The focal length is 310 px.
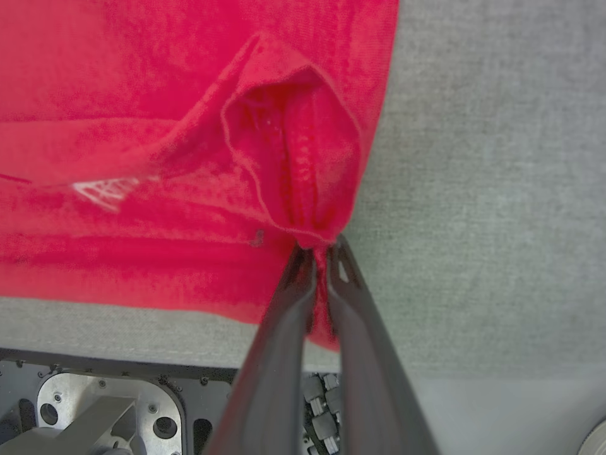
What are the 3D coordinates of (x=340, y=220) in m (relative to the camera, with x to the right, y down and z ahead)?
(0.012, -0.002, 0.099)

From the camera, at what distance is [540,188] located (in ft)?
0.301

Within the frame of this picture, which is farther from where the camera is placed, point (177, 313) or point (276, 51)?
point (177, 313)

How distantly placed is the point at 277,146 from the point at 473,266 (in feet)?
0.249

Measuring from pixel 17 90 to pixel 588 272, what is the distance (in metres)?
0.201

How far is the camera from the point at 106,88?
3.94 inches

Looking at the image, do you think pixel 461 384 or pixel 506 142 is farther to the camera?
pixel 461 384

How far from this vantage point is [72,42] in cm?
9.7

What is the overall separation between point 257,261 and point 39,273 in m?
0.085

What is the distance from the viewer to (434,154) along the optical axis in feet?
0.302

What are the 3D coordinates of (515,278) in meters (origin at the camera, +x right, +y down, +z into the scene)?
(0.071, 0.017, 0.100)

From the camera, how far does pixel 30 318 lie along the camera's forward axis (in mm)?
124

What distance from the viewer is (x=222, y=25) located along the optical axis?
0.299 ft

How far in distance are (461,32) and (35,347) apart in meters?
0.195

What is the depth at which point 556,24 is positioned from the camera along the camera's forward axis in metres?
0.082

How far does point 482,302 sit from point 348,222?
5.5cm

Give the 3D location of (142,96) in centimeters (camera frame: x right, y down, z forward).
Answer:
(-5.2, -4.2, 10.0)

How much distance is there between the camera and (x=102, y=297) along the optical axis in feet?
0.389

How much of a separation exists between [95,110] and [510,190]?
13.6cm

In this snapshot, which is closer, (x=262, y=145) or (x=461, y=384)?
(x=262, y=145)

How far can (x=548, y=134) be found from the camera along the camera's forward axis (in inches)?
3.47
